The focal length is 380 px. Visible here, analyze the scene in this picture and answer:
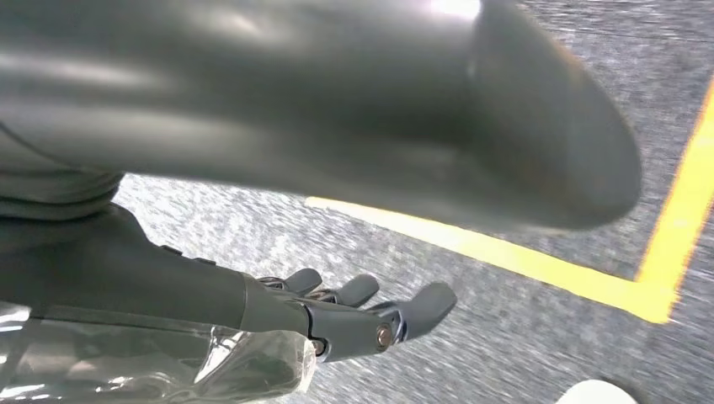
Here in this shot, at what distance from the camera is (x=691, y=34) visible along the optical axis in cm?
55.8

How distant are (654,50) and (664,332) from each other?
0.432 m

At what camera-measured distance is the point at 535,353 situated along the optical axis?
0.630 metres

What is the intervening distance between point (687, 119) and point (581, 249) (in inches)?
9.65

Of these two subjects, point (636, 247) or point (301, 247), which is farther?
point (301, 247)

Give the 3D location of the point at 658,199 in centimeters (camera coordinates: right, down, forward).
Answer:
(46.1, -0.3, 57.2)

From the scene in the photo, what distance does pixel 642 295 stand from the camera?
1.864 feet

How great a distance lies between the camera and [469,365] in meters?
0.676

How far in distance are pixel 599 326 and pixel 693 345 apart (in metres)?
0.116

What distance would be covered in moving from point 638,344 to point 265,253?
0.726m

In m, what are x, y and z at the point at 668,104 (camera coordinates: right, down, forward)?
(0.479, -0.148, 0.573)

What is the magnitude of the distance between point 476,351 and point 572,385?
15.4cm

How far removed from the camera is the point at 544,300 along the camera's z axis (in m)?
0.626

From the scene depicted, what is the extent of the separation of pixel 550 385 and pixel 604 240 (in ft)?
0.832

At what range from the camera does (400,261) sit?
28.96 inches

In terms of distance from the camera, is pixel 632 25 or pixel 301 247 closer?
pixel 632 25

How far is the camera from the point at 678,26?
564 millimetres

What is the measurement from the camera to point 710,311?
53.9 centimetres

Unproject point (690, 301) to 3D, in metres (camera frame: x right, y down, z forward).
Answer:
(0.490, 0.148, 0.548)

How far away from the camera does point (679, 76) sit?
1.854ft
